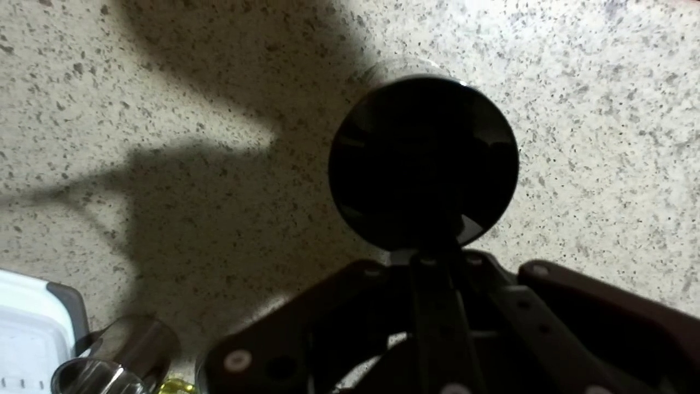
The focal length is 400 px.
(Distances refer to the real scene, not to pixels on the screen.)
A straight line from the spot at (238,149) to the spot at (123,368) would be 248 millimeters long.
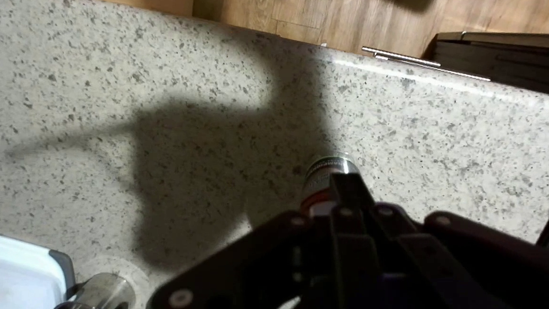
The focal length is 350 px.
A straight line from the spot at (543,238) to the spot at (272,83) would be 424 millimeters long.
